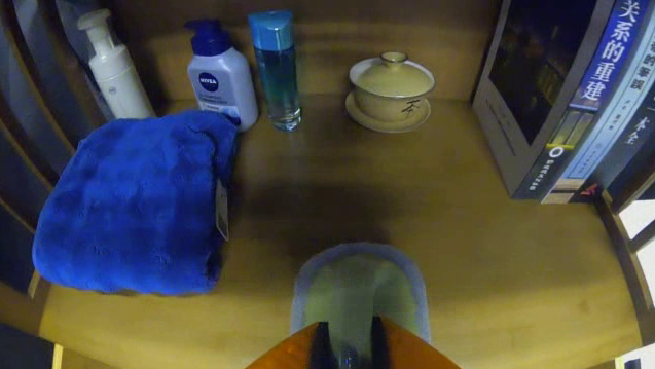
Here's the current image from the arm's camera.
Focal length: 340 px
* **estimated depth of the table at x=506, y=273:** 23 centimetres
* **the table at x=506, y=273 distance from the blue towel at x=135, y=207:** 29 centimetres
* **distance camera to the point at x=555, y=280:** 22 centimetres
* **viewer distance to the blue towel at x=135, y=207:** 22 centimetres
* **farther object (the point at x=341, y=38 | the point at x=196, y=250):** the point at x=341, y=38
* **the point at x=534, y=5 distance to camera:** 21 centimetres
* **the point at x=199, y=157 camera depth:** 24 centimetres
